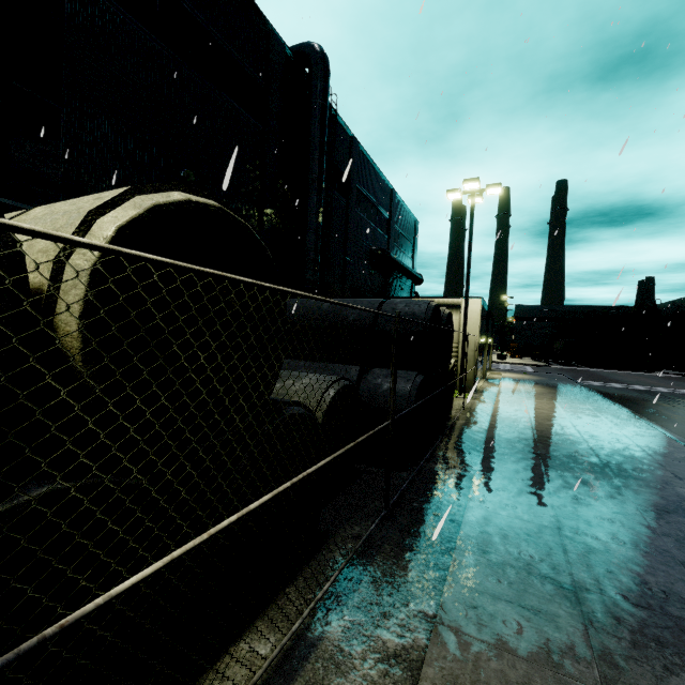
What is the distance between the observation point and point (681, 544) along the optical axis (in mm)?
4633

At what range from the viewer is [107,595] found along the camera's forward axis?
5.16 ft

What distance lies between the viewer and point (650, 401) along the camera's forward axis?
769 inches

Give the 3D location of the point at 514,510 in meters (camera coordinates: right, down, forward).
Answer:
(2.67, 2.61, 5.33)

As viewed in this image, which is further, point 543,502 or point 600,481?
point 600,481

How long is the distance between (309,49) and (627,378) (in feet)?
133

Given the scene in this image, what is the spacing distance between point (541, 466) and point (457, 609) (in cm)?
513

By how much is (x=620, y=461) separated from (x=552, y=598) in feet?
20.2

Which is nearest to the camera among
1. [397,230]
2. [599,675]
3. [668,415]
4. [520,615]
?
[599,675]

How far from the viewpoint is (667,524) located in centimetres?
513

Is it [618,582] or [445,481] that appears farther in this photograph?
[445,481]

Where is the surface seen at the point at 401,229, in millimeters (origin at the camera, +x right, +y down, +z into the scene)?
(5534, -10519, 31906)

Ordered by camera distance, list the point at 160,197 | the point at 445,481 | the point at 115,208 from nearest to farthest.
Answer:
the point at 115,208, the point at 160,197, the point at 445,481

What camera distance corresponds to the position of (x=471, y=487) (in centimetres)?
654

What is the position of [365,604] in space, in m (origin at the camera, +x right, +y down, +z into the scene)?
(0.23, 2.67, 3.50)

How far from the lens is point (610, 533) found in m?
4.80

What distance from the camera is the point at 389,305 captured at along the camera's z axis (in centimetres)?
857

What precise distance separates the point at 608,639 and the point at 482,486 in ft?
10.1

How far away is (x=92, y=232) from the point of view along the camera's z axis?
190cm

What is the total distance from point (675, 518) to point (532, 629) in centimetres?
414

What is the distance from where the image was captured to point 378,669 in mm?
2826

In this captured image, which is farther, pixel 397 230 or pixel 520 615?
pixel 397 230

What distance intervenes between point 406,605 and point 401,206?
32.2 meters
